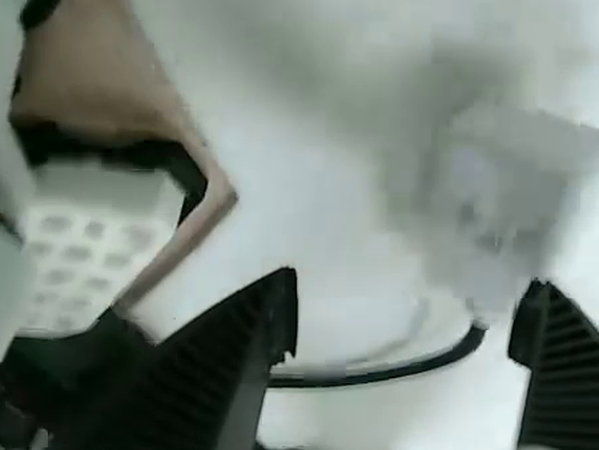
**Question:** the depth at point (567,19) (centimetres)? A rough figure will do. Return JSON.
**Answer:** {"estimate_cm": 11}

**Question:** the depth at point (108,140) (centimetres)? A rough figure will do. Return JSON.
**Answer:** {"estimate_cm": 14}

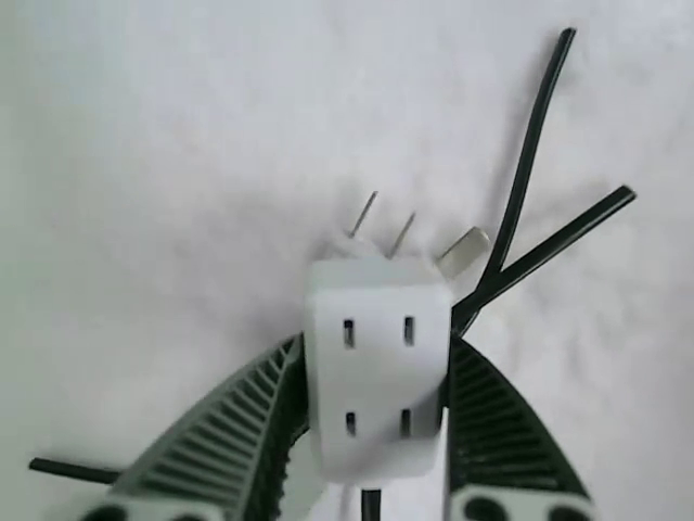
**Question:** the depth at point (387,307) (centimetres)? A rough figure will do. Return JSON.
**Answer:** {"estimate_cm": 11}

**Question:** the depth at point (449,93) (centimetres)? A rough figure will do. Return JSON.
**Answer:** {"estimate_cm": 14}

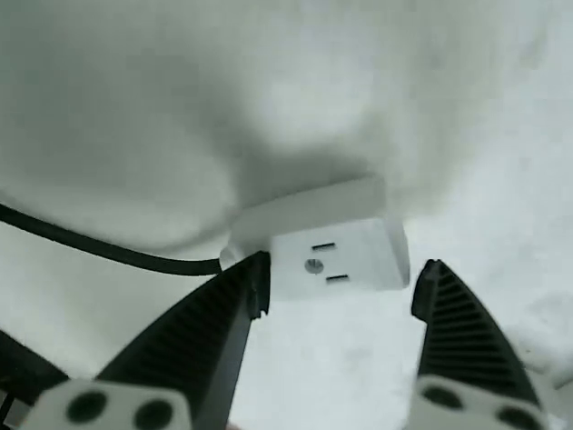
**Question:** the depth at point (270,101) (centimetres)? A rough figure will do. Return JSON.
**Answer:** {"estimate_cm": 12}

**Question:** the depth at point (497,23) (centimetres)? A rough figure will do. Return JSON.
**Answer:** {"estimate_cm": 10}

